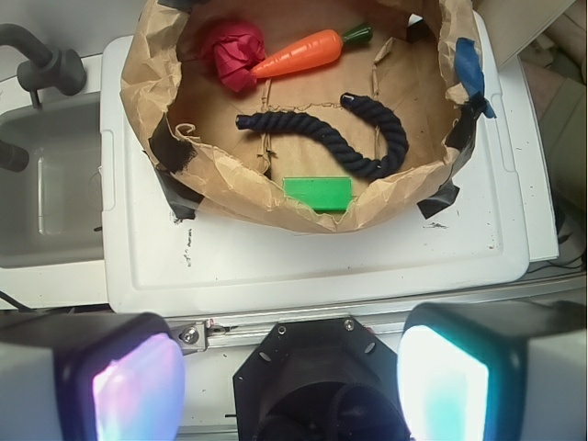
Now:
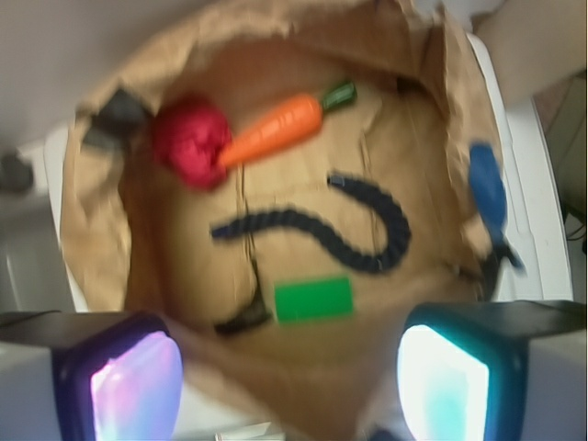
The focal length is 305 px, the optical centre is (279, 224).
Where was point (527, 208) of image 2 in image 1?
[514, 153]
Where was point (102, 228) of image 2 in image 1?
[160, 66]
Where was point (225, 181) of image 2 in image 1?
[254, 92]
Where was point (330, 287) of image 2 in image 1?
[333, 184]
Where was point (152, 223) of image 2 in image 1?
[186, 119]
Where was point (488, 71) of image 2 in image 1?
[483, 37]
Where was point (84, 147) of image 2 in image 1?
[160, 4]
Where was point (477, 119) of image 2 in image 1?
[460, 21]
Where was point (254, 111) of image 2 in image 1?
[286, 41]
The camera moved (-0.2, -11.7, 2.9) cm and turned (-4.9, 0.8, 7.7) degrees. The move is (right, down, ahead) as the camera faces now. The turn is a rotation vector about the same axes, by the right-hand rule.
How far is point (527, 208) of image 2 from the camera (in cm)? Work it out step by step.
In image 1: (514, 153)
Lens distortion: too large to triangulate
Depth by eye ~ 26.5 cm
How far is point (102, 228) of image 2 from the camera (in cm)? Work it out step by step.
In image 1: (160, 66)
Lens distortion: too large to triangulate
Depth by eye ~ 16.5 cm
